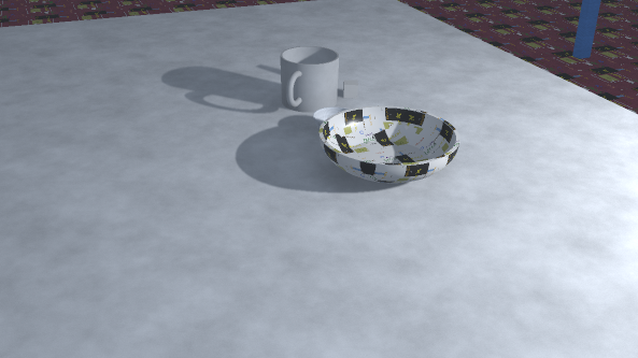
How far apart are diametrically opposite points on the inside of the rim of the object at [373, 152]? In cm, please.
17
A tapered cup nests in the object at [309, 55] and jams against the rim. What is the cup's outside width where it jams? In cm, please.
8
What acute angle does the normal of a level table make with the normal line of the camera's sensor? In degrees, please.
61
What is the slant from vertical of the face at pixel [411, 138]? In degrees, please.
54
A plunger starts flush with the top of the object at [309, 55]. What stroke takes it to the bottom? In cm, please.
7
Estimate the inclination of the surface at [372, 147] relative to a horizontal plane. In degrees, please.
0
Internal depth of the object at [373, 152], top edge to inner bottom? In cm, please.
4
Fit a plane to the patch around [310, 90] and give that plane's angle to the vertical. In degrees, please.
2
